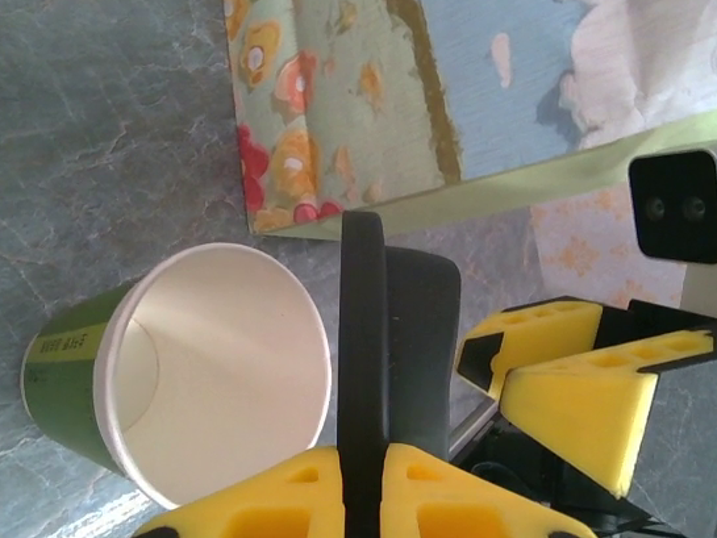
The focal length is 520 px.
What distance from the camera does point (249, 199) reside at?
318 mm

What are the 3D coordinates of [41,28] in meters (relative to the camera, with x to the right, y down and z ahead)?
(-0.147, -0.111, 0.238)

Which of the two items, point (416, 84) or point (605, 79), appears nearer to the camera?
point (605, 79)

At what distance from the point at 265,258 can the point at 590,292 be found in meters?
0.666

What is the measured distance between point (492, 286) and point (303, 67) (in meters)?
0.376

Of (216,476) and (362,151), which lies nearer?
(216,476)

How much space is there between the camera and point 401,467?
3.16 inches

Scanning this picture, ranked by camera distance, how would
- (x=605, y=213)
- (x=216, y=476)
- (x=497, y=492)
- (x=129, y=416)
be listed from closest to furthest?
(x=497, y=492), (x=216, y=476), (x=129, y=416), (x=605, y=213)

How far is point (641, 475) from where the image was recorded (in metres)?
0.137

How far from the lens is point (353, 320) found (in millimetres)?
93

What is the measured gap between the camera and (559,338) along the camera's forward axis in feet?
0.648

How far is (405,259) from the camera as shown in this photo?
0.387ft

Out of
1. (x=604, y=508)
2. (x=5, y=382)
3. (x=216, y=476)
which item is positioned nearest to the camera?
(x=216, y=476)

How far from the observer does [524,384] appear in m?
0.151

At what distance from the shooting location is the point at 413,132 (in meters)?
0.241

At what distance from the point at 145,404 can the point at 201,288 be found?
0.083 metres

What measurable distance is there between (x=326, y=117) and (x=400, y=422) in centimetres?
20.5

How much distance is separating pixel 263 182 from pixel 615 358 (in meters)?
0.219

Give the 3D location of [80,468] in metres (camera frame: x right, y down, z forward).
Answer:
(-0.125, 0.090, 0.228)

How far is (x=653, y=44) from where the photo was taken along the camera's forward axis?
175 millimetres

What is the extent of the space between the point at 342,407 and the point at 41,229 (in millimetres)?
202

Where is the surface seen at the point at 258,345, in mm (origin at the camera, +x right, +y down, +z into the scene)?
(-42, 32, 214)

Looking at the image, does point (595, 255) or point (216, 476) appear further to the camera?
point (595, 255)
